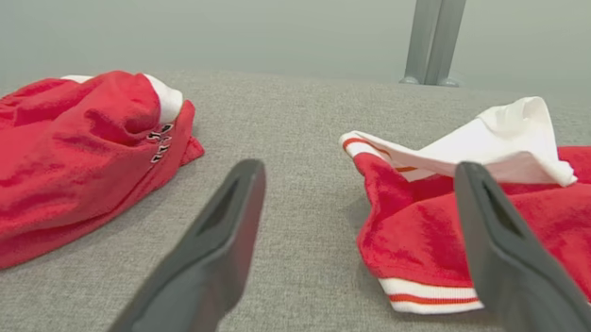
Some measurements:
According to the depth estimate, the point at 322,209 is 270 millimeters from the camera.
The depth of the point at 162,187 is 287 millimeters.
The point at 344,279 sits 230 millimeters from the camera.
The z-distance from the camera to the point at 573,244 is 206 millimeters.
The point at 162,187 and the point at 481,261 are 234 millimeters apart.
